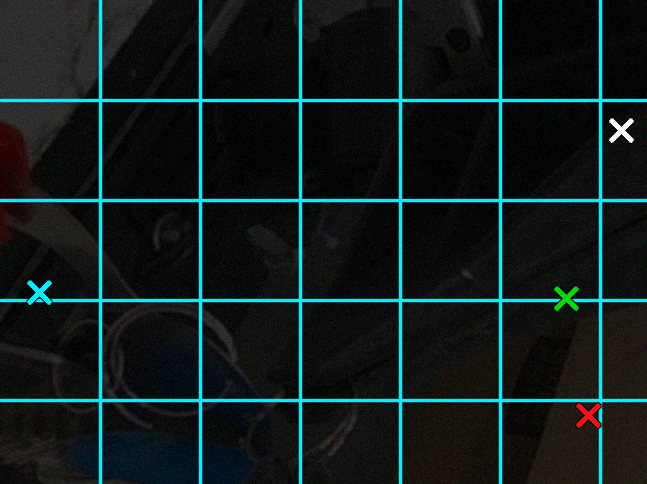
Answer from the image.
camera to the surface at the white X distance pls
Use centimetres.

16.3

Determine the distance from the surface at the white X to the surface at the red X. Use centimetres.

49.7

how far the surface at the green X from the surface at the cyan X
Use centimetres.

32.3

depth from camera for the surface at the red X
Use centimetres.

62.4

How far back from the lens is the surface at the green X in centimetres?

17.0

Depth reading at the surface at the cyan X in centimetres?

43.9

